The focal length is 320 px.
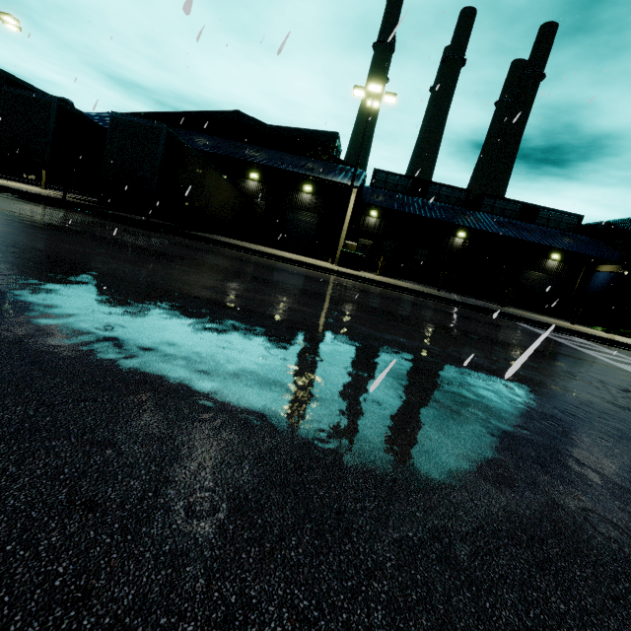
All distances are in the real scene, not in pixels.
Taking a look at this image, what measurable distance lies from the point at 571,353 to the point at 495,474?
29.2ft

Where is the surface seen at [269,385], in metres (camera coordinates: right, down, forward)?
(-0.38, 0.58, 2.62)

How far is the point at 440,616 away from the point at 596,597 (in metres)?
0.84

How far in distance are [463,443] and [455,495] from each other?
0.71m

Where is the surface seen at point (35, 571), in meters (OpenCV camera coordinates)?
(-0.89, 0.81, 1.00)

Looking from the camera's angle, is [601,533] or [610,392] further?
[610,392]

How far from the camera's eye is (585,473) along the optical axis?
2445 mm

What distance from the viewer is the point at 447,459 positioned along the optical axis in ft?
7.13

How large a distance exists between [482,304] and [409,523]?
18.0 metres

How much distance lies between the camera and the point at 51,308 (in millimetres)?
3082

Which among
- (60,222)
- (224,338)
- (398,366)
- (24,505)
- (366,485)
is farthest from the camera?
(60,222)

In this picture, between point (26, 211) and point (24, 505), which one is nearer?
point (24, 505)

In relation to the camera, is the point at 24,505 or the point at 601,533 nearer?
the point at 24,505

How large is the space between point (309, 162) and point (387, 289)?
16284 mm

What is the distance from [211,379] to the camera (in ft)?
8.13

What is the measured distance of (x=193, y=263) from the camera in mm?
8086

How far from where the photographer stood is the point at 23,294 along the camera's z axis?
3.25m

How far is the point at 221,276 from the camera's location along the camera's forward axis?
721 cm

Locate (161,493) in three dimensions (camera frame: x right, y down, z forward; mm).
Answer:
(-676, 779, 1382)

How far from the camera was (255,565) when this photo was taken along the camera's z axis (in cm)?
118

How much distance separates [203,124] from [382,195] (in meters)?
17.5

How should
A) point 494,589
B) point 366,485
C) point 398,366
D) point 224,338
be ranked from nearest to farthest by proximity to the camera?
point 494,589
point 366,485
point 224,338
point 398,366

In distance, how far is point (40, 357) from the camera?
2.20 meters
